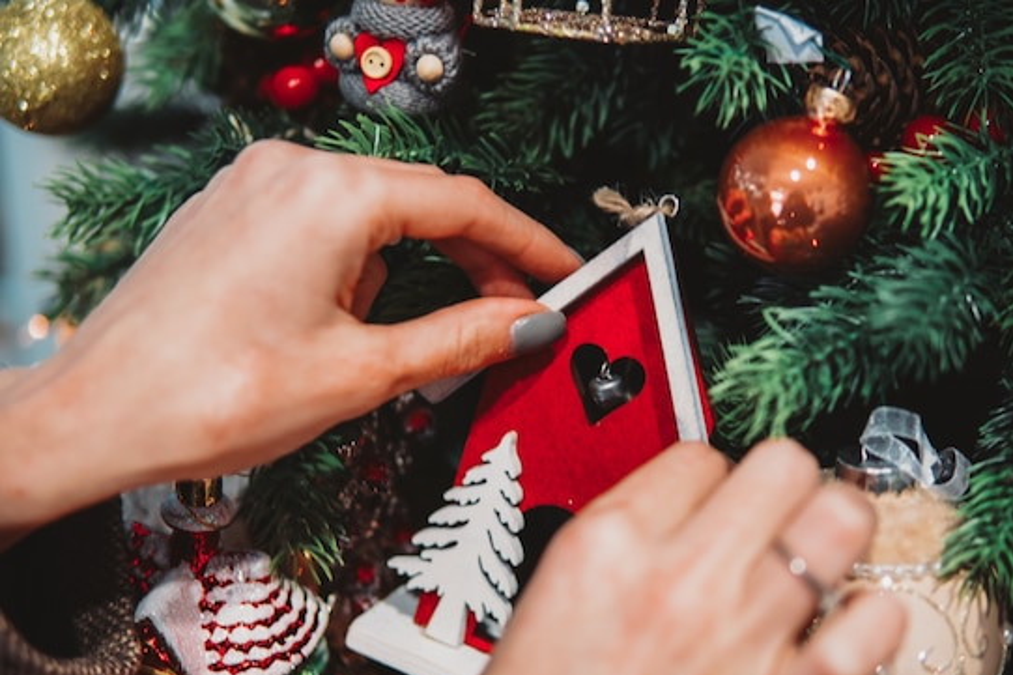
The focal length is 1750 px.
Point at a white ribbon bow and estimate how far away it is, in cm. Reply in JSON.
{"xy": [914, 457], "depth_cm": 52.6}
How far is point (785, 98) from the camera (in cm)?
56.1
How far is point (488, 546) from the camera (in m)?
0.578
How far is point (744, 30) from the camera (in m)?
0.531
